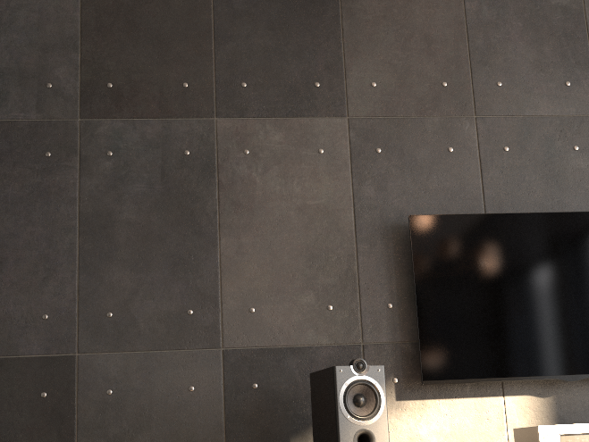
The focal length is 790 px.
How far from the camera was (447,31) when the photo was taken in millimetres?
3731

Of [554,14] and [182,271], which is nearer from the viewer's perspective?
[182,271]

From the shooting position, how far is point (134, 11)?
3.63 metres

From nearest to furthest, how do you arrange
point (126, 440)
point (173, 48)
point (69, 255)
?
point (126, 440)
point (69, 255)
point (173, 48)

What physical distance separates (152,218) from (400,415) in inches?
52.3

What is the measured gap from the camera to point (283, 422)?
3.15m

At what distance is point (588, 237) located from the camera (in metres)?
3.40

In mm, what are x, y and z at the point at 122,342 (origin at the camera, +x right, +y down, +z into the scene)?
(-704, 496, 3197)

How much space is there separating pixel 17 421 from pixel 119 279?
0.69 metres

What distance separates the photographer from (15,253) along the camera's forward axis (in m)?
3.27

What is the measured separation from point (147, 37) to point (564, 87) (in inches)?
75.4

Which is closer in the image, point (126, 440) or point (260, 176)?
point (126, 440)

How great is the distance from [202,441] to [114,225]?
0.97 m

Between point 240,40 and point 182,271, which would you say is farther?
point 240,40

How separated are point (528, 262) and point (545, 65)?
3.24ft

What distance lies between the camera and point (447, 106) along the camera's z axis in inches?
143

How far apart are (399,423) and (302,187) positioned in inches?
42.8

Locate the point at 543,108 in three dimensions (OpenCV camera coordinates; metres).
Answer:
(1.14, -0.51, 3.66)

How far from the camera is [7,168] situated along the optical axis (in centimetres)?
337

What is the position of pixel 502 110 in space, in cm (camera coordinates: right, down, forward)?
(95, -50, 364)

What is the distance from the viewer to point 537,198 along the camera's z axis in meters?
3.53

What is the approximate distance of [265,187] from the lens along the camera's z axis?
135 inches

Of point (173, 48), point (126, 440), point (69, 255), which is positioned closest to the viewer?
point (126, 440)
